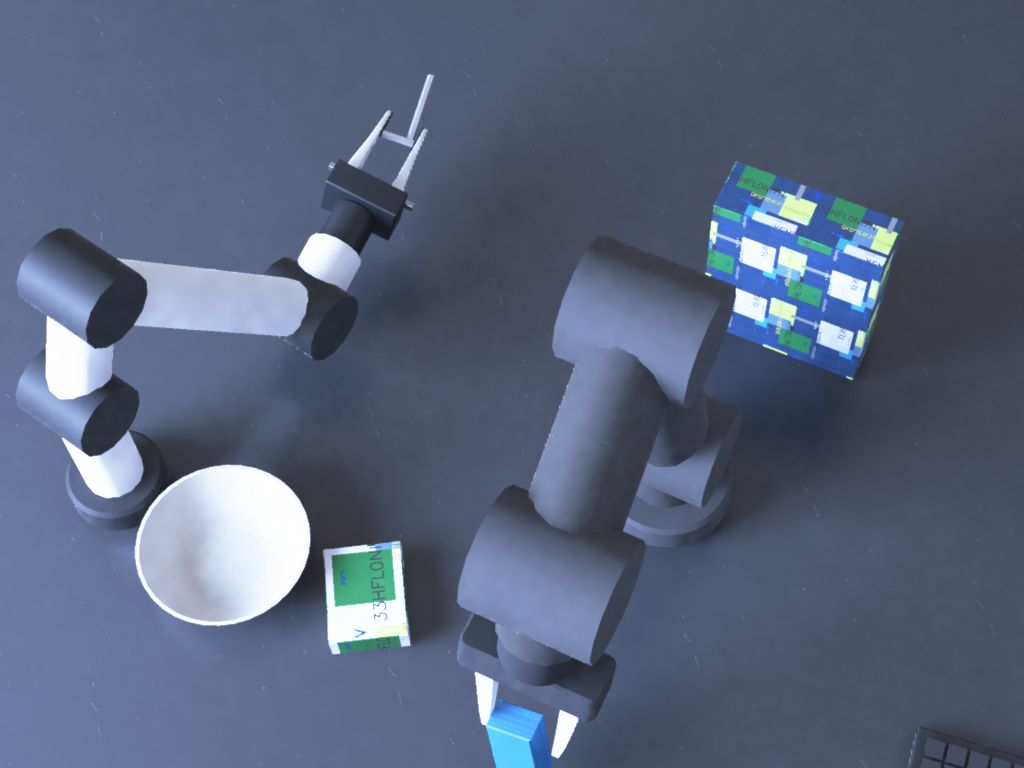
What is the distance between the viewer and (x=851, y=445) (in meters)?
1.72

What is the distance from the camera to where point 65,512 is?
170.8 cm

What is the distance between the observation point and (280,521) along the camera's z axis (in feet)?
5.50

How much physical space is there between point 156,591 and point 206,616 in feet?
0.17

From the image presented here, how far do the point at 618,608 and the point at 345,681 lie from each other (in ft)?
1.40

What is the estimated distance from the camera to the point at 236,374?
177.7 cm

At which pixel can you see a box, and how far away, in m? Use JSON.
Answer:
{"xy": [366, 597], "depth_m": 1.626}

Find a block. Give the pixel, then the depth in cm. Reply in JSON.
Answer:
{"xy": [518, 737], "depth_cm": 146.2}

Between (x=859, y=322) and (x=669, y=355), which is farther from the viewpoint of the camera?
(x=859, y=322)

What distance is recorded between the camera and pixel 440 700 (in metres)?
1.60

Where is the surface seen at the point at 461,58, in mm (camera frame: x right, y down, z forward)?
(-55, -358, 1965)

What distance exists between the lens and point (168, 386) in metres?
1.77

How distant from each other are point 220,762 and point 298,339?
39.8 cm

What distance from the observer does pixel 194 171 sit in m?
1.90

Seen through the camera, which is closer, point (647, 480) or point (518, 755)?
point (518, 755)

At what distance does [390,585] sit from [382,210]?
14.64 inches

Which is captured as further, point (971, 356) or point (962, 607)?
point (971, 356)

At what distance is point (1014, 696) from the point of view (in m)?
1.59

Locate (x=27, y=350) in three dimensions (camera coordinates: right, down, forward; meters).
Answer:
(-0.487, -0.034, 1.798)
